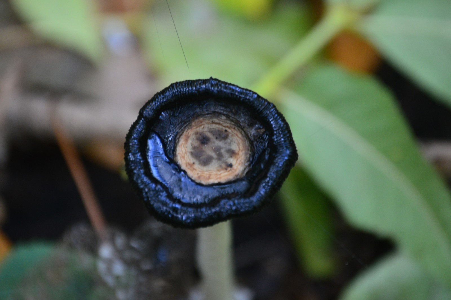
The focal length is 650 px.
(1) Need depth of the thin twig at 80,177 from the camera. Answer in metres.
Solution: About 0.205m.
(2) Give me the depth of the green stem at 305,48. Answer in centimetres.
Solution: About 17.8cm.
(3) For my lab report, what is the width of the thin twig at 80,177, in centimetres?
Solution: About 0.5cm.
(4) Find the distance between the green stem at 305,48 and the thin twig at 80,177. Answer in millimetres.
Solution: About 82mm.
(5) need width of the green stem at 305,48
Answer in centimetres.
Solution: About 0.5cm.
